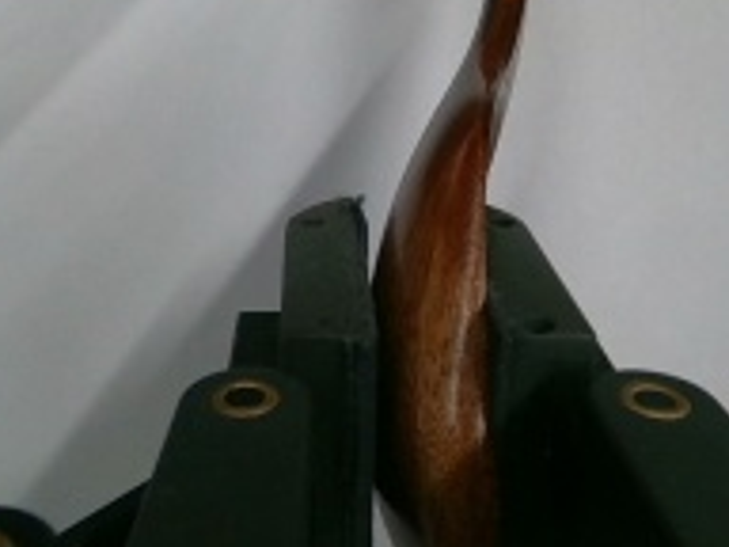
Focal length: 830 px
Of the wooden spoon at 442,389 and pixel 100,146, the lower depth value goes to the wooden spoon at 442,389.
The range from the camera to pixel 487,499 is 8 centimeters.
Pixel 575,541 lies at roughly 8 centimeters from the camera.
